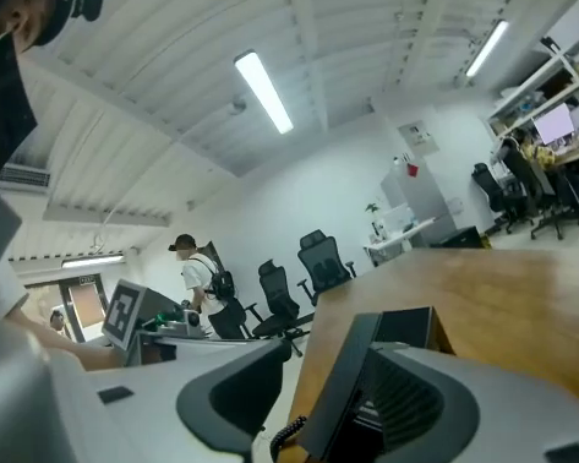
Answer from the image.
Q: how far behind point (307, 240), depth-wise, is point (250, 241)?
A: 74 centimetres, approximately.
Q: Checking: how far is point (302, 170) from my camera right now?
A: 289 centimetres, roughly.
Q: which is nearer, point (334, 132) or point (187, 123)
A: It looks like point (187, 123) is nearer.
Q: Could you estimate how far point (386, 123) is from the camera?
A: 247 centimetres, roughly.
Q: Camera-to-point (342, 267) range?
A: 209 centimetres from the camera.
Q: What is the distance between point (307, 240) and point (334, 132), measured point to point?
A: Best guess: 186 centimetres.
